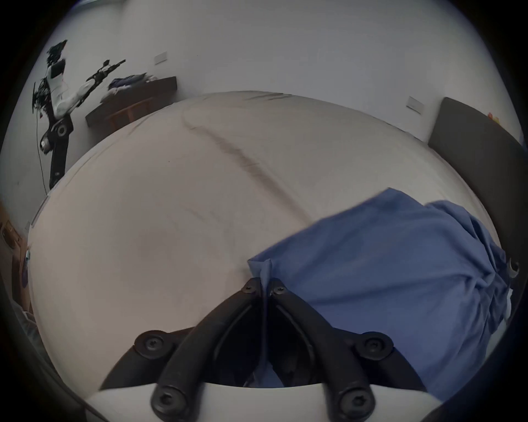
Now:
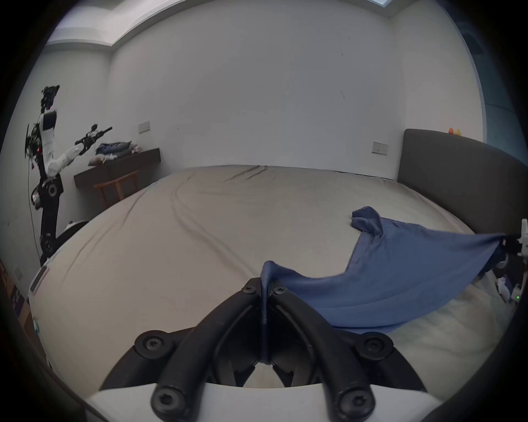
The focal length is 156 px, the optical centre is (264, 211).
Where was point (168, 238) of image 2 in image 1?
[168, 135]
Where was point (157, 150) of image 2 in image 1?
[174, 78]
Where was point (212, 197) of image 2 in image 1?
[226, 108]
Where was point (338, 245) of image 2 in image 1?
[364, 158]
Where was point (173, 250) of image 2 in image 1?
[169, 142]
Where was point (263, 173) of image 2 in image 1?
[286, 99]
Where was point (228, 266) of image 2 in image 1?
[225, 150]
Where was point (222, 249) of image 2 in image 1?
[224, 138]
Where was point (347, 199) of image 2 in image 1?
[375, 133]
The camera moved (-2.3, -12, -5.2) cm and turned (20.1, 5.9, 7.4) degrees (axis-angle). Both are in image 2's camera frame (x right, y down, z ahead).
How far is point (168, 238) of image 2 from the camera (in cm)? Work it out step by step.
Match in image 1: (168, 135)
Lens distortion: too large to triangulate
Depth ≈ 38.7 cm
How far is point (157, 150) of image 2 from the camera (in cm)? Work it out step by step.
Match in image 1: (174, 78)
Lens distortion: too large to triangulate
Depth ≈ 119.6 cm
